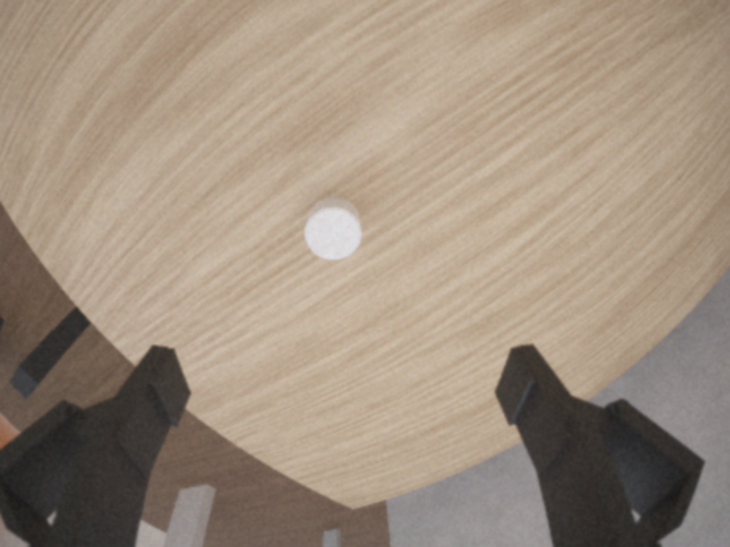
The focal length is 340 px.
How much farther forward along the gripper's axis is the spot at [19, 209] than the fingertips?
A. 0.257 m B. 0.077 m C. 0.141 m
C
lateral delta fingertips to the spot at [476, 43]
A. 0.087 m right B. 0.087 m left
A
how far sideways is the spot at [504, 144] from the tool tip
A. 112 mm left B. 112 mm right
B
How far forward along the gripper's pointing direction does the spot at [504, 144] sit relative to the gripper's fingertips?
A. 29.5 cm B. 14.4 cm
B
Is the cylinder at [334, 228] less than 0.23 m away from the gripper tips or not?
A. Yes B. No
A
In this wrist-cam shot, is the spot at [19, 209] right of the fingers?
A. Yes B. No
B
